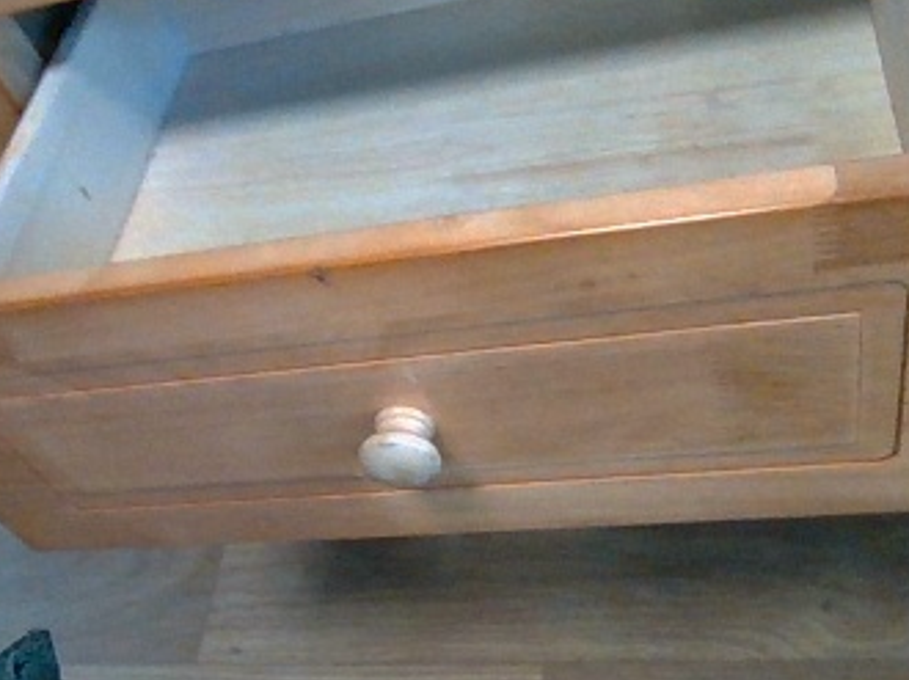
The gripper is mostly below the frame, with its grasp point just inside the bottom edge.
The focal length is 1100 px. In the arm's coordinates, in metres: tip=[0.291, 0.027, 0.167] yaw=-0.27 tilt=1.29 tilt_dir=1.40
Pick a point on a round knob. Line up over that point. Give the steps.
Round knob: at (400, 455)
Where the gripper would land: below the image
Error right in the image ~ -0.059 m
Error up in the image ~ 0.159 m
Image right, in the arm's axes = (cos(yaw), sin(yaw)) = (cos(-0.27), sin(-0.27)) = (0.964, -0.267)
Image up, in the arm's axes = (-sin(yaw), cos(yaw)) = (0.267, 0.964)
Move = error right * image right + error up * image up = -0.059 * (0.964, -0.267) + 0.159 * (0.267, 0.964) = (-0.014, 0.169) m
Target = tip + move = (0.291, 0.027) + (-0.014, 0.169) = (0.277, 0.196) m
Distance to move = sqrt((-0.014)**2 + 0.169**2) = 0.170 m
Lined up to begin with (within 0.02 m)? 0.170 >= 0.02, so no
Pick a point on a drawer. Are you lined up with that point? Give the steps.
Drawer: at (301, 205)
Where the gripper would land: below the image
Error right in the image ~ -0.114 m
Error up in the image ~ 0.339 m
Image right, in the arm's axes = (cos(yaw), sin(yaw)) = (cos(-0.27), sin(-0.27)) = (0.964, -0.267)
Image up, in the arm's axes = (-sin(yaw), cos(yaw)) = (0.267, 0.964)
Move = error right * image right + error up * image up = -0.114 * (0.964, -0.267) + 0.339 * (0.267, 0.964) = (-0.019, 0.357) m
Target = tip + move = (0.291, 0.027) + (-0.019, 0.357) = (0.272, 0.384) m
Distance to move = sqrt((-0.019)**2 + 0.357**2) = 0.358 m
Lined up (within 0.02 m)? 0.358 >= 0.02, so no
